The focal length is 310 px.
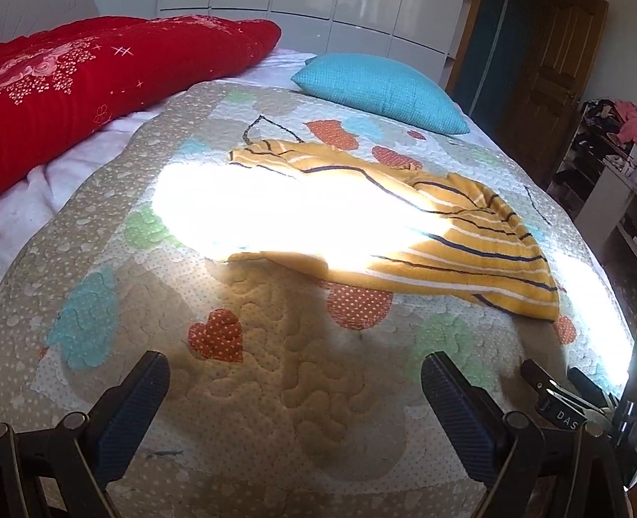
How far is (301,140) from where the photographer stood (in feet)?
1.643

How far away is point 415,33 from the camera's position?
65.14 inches

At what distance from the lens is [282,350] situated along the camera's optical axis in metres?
0.213

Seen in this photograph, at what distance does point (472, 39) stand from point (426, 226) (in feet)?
10.467

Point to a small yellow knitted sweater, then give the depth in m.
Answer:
(446,234), 0.298 m

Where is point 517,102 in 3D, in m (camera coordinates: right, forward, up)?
(2.082, 2.437, 1.603)

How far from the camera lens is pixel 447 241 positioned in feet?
0.965

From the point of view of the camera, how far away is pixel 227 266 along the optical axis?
0.263 metres

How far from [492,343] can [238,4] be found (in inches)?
91.70

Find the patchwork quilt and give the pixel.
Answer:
(248, 411)

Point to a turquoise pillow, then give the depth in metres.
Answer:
[385, 87], 0.618 metres

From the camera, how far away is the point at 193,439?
0.500 ft

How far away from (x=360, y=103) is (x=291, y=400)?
0.645 meters

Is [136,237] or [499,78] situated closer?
[136,237]

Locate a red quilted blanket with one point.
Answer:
(45, 97)

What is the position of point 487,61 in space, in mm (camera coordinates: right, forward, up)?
(1771, 2373, 2009)

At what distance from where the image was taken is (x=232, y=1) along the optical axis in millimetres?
1530

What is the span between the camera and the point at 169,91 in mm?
524

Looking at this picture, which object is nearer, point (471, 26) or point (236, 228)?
point (236, 228)

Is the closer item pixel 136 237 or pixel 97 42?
pixel 136 237

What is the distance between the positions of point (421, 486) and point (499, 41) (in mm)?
3597
